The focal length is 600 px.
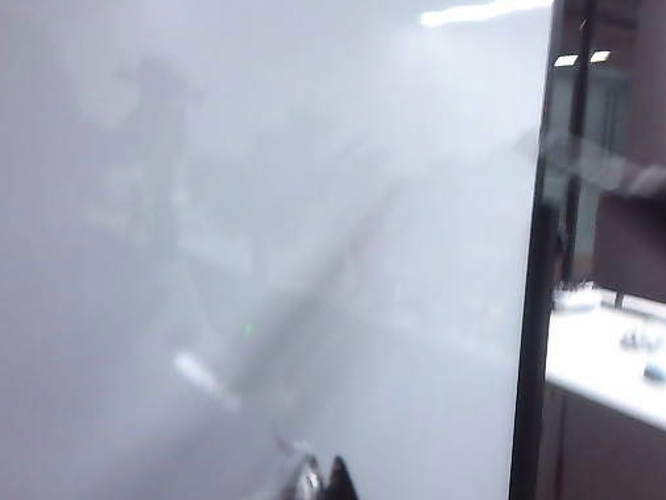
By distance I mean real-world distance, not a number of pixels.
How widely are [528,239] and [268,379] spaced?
0.374 m

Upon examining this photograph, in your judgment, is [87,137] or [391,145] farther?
[391,145]

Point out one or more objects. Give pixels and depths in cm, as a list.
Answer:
- whiteboard (210,252): 46.9 cm
- white counter (642,397): 113.8 cm

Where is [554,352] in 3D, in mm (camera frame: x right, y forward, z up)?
(525, 1391, -244)

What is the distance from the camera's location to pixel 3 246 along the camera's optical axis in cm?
38.2

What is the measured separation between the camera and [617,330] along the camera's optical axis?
1.555 meters

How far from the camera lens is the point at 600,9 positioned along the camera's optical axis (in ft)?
10.541

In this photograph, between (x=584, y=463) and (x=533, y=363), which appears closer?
(x=533, y=363)

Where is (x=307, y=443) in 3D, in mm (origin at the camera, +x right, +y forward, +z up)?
(-23, 564, -180)

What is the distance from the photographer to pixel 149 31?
0.410 meters

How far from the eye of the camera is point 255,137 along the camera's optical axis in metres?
0.478

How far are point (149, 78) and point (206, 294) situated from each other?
0.536 ft

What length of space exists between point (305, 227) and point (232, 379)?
14.0 centimetres

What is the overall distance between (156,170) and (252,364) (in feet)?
0.593

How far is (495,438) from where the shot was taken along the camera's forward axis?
2.416ft

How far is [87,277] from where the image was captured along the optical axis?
16.39 inches

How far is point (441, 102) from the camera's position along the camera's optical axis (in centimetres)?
60.7

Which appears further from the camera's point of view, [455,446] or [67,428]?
[455,446]
